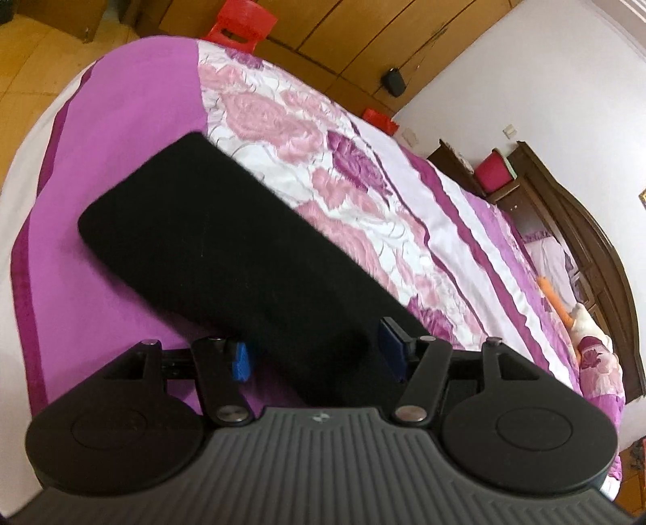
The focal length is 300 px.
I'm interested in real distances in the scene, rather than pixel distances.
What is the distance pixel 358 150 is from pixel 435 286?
0.204 metres

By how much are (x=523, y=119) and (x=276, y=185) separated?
2340mm

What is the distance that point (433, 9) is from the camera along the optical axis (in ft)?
4.750

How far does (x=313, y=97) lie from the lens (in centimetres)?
42.2

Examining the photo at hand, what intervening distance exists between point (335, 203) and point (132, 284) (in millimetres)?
181

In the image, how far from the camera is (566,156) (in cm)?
152.7

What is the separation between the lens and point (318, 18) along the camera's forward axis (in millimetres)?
1318

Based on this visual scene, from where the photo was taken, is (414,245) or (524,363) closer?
(524,363)

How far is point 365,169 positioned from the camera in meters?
0.371

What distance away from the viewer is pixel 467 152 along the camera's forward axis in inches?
80.31

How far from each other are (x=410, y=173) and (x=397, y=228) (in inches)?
11.30

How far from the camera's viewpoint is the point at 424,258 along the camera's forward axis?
33.2cm

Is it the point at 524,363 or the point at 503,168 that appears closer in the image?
the point at 524,363

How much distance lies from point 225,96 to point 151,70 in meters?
0.083

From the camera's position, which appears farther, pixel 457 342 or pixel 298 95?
pixel 298 95

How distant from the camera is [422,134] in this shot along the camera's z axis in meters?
2.270

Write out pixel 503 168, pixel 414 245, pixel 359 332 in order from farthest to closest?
pixel 503 168, pixel 414 245, pixel 359 332

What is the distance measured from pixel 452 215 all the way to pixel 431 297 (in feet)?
1.268

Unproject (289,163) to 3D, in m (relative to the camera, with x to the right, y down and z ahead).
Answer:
(-0.028, -0.078, 0.251)

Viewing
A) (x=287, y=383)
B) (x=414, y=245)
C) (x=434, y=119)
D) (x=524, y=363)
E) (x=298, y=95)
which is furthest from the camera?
(x=434, y=119)

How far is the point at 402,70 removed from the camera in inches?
75.57

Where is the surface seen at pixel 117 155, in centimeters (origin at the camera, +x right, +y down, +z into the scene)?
(-12.7, -6.1, 14.9)

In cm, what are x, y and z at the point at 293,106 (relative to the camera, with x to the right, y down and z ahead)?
(-3.6, -18.2, 34.2)
